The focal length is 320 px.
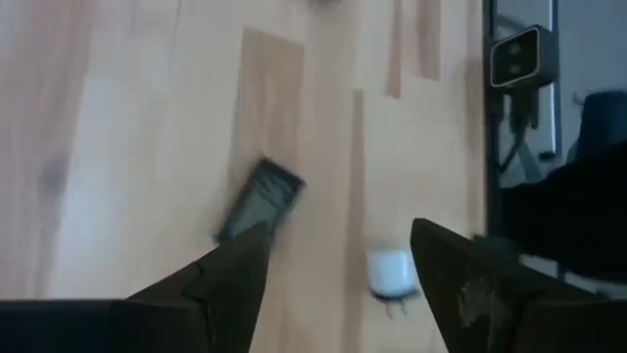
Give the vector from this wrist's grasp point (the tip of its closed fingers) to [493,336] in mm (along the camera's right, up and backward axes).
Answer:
(27, -14, 43)

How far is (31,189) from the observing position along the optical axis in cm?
17.3

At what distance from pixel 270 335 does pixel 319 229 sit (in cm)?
7.9

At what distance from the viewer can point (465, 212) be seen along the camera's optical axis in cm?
28.7

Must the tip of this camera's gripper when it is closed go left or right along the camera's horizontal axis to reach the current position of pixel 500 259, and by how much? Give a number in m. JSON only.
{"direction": "right", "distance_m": 0.034}

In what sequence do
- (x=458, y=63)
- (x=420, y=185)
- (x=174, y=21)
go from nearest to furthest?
1. (x=174, y=21)
2. (x=420, y=185)
3. (x=458, y=63)

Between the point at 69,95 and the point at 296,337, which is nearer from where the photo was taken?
the point at 69,95

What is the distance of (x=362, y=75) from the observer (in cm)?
26.0

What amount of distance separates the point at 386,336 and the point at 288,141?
16.9 cm

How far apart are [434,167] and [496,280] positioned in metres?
0.226

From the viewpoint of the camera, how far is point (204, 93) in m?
0.212

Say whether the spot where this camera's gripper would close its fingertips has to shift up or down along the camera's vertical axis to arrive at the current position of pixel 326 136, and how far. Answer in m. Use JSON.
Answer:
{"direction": "up", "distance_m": 0.052}

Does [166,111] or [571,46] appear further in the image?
[571,46]

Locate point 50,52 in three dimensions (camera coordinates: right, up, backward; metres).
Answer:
(-0.154, 0.074, -0.182)

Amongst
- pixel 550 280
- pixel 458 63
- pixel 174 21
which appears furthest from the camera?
pixel 458 63

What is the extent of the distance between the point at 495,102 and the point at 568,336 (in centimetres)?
30.3

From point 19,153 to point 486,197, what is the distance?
34.8 cm

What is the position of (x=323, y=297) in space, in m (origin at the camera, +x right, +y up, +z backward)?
(0.006, -0.086, -0.231)

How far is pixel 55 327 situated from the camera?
0.113 ft

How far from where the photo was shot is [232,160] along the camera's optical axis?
21.5 centimetres

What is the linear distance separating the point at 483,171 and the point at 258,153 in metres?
0.214

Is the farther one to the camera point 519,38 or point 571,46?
point 571,46

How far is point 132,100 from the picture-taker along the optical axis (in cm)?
19.6

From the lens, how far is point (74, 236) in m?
0.178

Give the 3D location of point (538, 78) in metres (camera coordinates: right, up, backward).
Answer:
(0.185, 0.084, -0.261)

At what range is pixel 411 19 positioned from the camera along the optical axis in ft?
0.936

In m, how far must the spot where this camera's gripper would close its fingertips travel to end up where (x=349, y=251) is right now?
0.137
